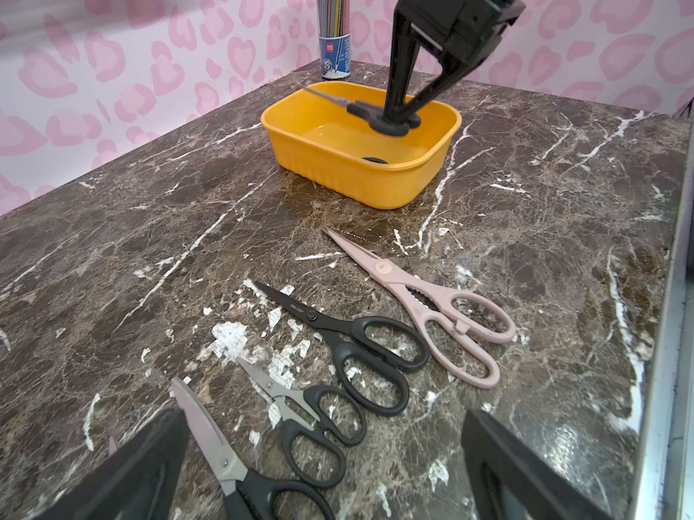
How far back from the lens is the spot at pixel (80, 125)? Tell me briefly.
44.6cm, roughly.

does the camera sit more than 20cm from the spot at pixel (514, 209)
Yes

How much distance separates the camera from the spot at pixel (576, 429)? Tell me briefly.
21.0cm or so.

Tell me the distance between the spot at pixel (94, 320) and the spot at pixel (576, 429). Tell me briefly.
Just about 41.0cm.

I want to know how far the spot at pixel (484, 375) is from the camera. Answer in a sentence.
That's 23.3cm.

Camera-wise, the spot at pixel (94, 320) or the spot at pixel (546, 25), which is closer? Tell me briefly.
Going with the spot at pixel (94, 320).

how far away is the spot at pixel (429, 338) from the spot at pixel (484, 375)
Answer in a sentence.
I'd say 4.6cm.

